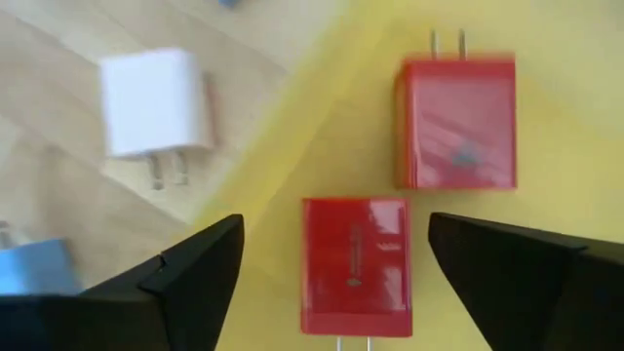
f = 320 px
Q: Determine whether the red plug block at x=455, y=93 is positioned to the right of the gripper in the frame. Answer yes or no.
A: yes
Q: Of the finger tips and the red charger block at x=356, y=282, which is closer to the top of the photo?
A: the finger tips
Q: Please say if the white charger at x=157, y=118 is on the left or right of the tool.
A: left
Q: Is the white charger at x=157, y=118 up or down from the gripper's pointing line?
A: up
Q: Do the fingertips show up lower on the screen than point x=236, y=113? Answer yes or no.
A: yes
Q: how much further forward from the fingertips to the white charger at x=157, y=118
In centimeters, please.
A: 3.9 centimeters
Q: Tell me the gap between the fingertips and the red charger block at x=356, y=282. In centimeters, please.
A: 2.4 centimeters
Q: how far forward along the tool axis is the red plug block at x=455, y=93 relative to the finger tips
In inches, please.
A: 1.3 inches
